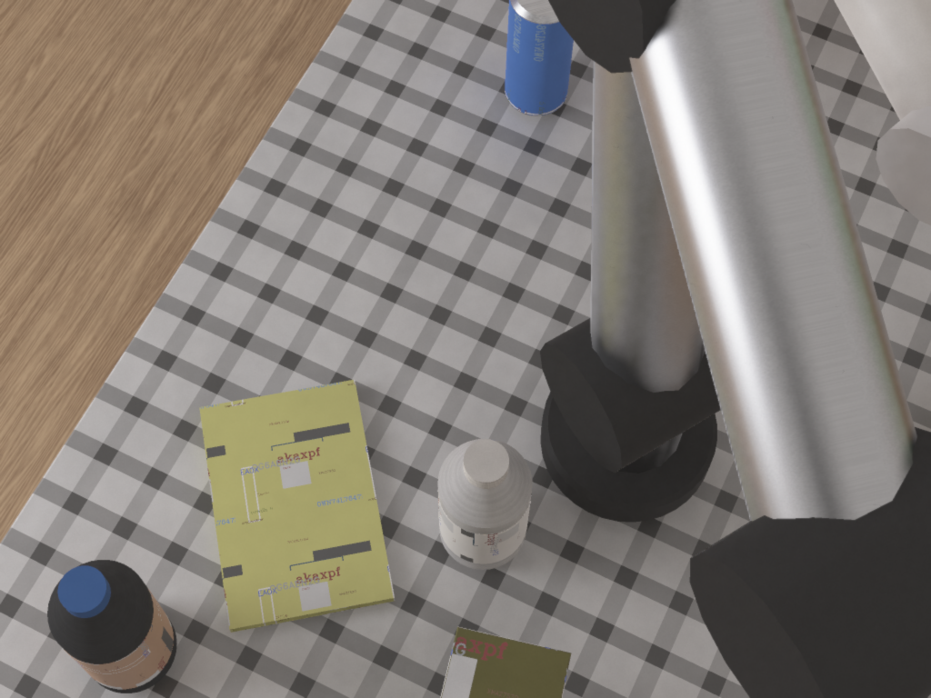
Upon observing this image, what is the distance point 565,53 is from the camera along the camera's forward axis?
46.76 inches

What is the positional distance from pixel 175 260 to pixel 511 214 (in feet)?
3.566

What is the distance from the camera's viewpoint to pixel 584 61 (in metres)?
1.283

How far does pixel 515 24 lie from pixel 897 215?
13.77 inches

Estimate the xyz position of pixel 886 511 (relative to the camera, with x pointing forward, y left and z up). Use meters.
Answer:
(0.594, -0.167, -0.064)

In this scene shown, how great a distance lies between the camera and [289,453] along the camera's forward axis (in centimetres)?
112.3

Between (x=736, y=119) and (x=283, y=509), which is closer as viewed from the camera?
(x=736, y=119)

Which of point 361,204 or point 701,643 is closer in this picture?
point 701,643

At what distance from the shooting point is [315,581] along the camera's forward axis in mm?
1082

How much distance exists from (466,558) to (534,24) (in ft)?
1.335

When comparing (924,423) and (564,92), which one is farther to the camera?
(564,92)

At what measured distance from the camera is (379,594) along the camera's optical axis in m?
1.078

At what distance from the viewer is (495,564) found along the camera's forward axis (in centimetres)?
108.9

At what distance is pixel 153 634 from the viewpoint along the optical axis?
3.264ft

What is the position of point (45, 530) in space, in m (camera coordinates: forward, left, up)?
(1.106, 0.310, -0.134)

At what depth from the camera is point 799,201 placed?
617 millimetres

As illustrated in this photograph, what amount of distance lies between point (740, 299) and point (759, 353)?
2.4 centimetres
